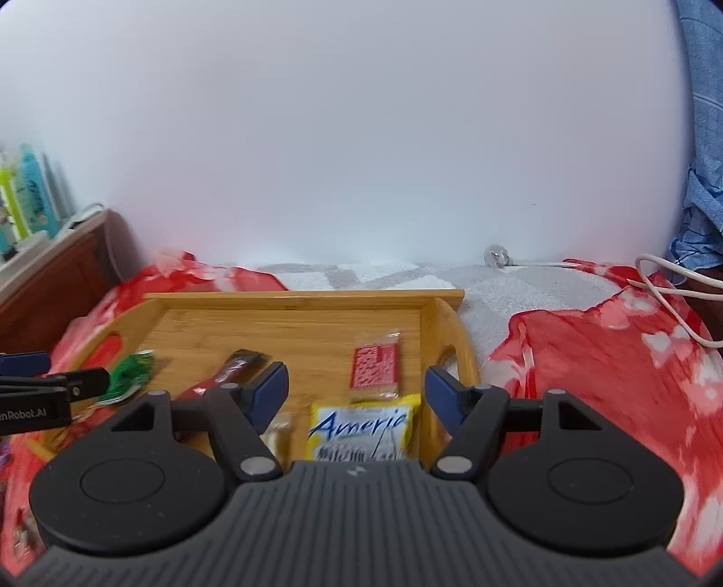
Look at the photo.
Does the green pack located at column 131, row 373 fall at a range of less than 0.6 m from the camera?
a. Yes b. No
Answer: a.
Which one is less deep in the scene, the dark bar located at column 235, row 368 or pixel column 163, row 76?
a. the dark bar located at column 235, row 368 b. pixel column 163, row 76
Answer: a.
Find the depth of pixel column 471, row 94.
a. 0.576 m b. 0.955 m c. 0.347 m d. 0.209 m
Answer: c.
